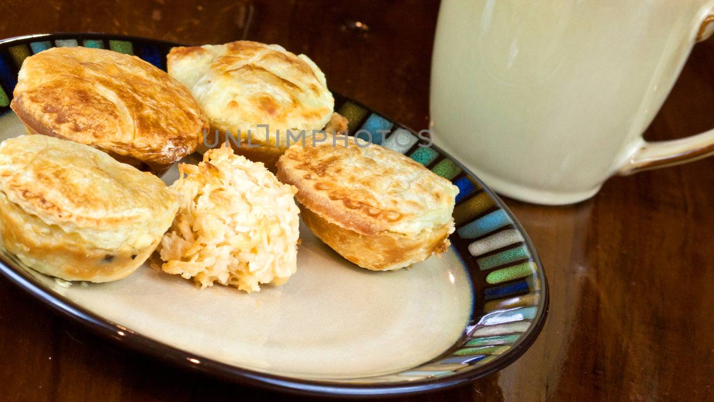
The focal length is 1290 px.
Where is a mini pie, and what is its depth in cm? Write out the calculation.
Position in the image: (110, 105)
Opposite edges: (17, 76), (204, 135)
Size in pixels = sqrt((204 - 17)^2 + (135 - 76)^2) = 196 px
True size: about 6.3 cm
Depth = focal length * true size / size in pixels = 1290 * 6.3 / 196 = 41.5 cm
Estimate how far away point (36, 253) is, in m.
0.37
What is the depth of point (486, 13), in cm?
47.8
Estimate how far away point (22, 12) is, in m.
0.53
